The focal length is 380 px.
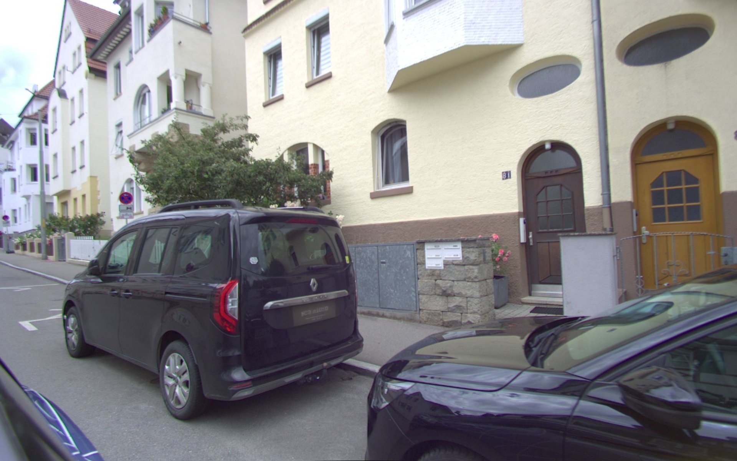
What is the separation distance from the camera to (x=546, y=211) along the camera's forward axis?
22.6 ft

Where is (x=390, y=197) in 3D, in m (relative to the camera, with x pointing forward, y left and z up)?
(8.78, -0.63, 0.71)

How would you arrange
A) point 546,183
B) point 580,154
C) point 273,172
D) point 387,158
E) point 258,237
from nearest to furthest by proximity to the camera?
point 258,237
point 580,154
point 546,183
point 273,172
point 387,158

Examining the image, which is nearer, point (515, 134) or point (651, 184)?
point (651, 184)

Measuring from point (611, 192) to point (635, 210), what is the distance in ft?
1.44

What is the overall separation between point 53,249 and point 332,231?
24102 mm

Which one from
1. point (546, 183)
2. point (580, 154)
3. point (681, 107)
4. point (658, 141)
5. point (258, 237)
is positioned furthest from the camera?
point (546, 183)

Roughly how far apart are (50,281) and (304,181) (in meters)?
10.9

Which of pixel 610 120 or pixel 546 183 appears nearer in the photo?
pixel 610 120

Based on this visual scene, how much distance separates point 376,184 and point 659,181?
5.34m

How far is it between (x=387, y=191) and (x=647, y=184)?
189 inches

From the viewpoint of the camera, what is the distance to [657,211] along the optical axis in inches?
227

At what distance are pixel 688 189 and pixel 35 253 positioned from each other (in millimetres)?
32030

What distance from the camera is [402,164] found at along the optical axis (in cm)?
930

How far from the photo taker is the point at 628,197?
5.82 meters

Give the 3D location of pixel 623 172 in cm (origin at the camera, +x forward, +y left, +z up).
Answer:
(584, -398, 85)

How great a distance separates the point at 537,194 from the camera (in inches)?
275

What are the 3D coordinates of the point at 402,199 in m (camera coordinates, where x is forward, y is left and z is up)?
(8.55, -0.89, 0.65)

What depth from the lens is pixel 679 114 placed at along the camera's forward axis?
18.2 ft

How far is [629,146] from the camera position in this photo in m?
5.76

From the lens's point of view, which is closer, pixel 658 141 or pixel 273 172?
pixel 658 141

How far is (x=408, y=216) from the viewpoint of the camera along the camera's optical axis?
8464 millimetres

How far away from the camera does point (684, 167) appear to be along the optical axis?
570 centimetres
